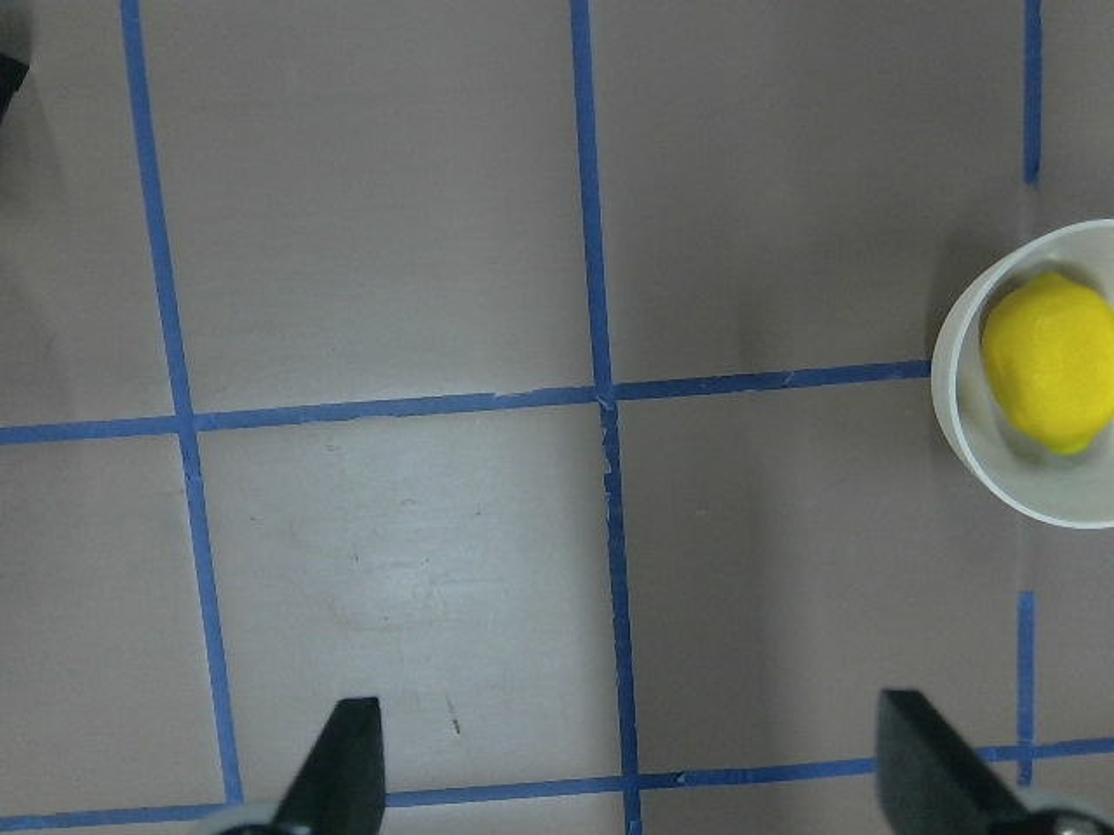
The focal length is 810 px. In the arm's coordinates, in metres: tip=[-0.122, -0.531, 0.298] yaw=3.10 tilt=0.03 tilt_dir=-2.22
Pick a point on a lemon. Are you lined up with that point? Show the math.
Lemon: pixel (1050, 357)
Spot straight below the gripper: (579, 471)
Error right in the picture ≈ 0.235 m
Error up in the picture ≈ 0.062 m
Picture right, in the arm's axes = (cos(yaw), sin(yaw)) = (cos(3.10), sin(3.10)) = (-0.999, 0.042)
Picture up, in the arm's axes = (-sin(yaw), cos(yaw)) = (-0.042, -0.999)
Move = error right * picture right + error up * picture up = 0.235 * (-0.999, 0.042) + 0.062 * (-0.042, -0.999) = (-0.237, -0.052) m
Goal = tip + move = (-0.122, -0.531) + (-0.237, -0.052) = (-0.359, -0.583) m
Length of the move = sqrt((-0.237)^2 + (-0.052)^2) = 0.243 m
Lined up (within 0.02 m)? 0.243 >= 0.02, so no
